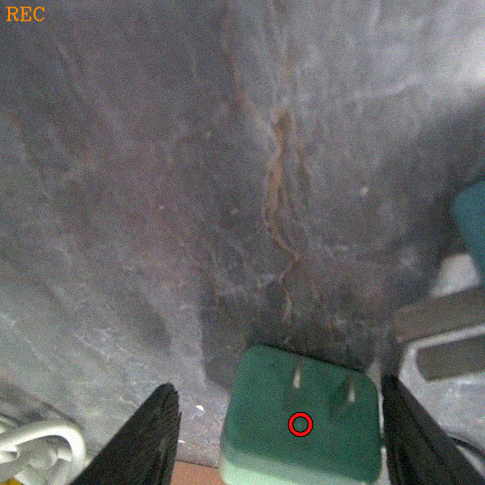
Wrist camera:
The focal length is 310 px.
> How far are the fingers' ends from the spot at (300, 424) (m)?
0.013m
